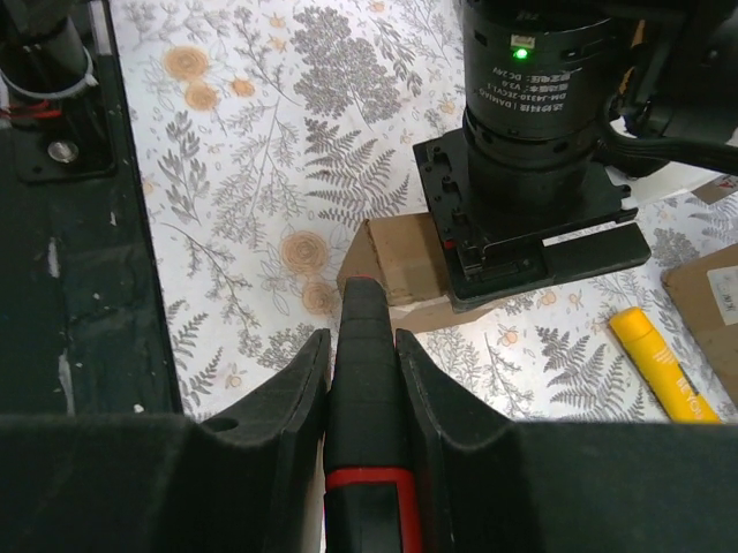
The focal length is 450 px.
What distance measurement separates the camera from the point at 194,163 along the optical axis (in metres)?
0.383

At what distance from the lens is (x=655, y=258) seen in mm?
462

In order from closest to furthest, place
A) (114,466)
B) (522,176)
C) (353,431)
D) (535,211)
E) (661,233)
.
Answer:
(114,466), (353,431), (522,176), (535,211), (661,233)

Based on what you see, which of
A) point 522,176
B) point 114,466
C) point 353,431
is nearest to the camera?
point 114,466

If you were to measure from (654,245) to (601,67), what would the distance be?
0.397 meters

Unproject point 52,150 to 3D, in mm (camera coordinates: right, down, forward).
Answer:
(-251, -104, 355)

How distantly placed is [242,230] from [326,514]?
1.030ft

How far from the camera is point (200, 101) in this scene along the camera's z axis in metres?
0.405

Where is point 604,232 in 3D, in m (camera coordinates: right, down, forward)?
(0.120, -0.025, 0.229)

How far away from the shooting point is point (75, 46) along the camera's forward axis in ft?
1.141

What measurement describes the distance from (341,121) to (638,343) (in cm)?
33.7

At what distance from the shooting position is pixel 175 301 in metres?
0.341

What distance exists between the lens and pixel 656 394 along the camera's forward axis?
0.401 meters

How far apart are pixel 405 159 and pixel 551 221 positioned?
0.790 ft

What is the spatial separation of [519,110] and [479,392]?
10.34 inches

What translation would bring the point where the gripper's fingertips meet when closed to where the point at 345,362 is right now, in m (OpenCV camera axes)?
(-0.005, 0.002, -0.032)

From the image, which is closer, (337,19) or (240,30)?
(240,30)

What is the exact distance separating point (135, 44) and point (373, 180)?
0.823 ft

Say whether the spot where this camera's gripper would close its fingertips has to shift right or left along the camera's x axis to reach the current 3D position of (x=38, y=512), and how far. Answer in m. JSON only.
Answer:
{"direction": "left", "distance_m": 0.020}

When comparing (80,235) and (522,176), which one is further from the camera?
(80,235)

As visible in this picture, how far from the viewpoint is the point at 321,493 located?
10.6 centimetres

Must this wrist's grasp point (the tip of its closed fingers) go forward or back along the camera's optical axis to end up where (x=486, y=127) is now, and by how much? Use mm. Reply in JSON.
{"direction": "forward", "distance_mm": 29}

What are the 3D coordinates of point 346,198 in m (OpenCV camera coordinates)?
(-0.020, -0.074, 0.404)

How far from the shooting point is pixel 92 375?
1.026 feet

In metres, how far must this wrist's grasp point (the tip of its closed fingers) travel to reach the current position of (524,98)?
0.098

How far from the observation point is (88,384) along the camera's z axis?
1.017ft

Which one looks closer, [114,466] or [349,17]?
[114,466]
